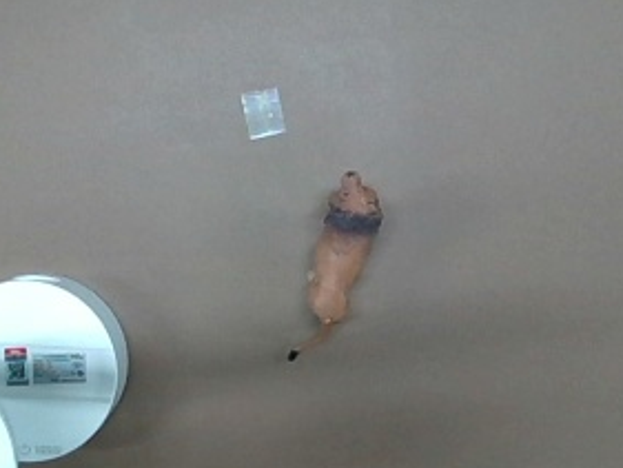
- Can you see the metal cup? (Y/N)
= N
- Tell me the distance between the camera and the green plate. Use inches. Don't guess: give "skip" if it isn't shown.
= skip
- Point to the white round-disc stand, then give the depth in inches. Don't guess: give "skip" if it isn't shown.
= (x=36, y=364), 21.0 inches
